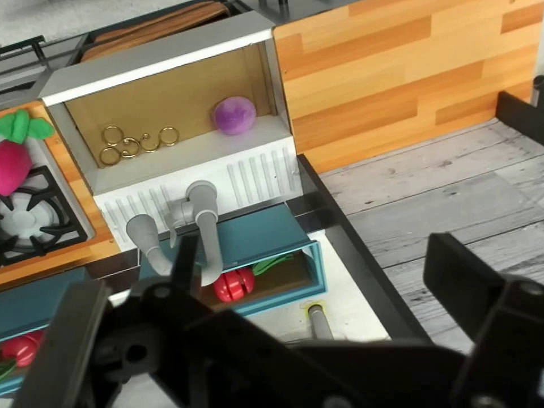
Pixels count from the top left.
Between the spot at x=39, y=326 and the spot at x=122, y=185, which is nearer the lens?
spot at x=39, y=326
Between the spot at x=144, y=126 and the spot at x=540, y=73, which is nearer the lens?
spot at x=144, y=126
camera to the spot at x=314, y=166 distance pls
Measure in millimeters. Digits only.
679
Give the depth of the spot at x=10, y=204 relative to the camera. Measure in millimeters. Digits only.
599
i need the depth for the spot at x=311, y=289
Measure in millimeters. Digits only.
599
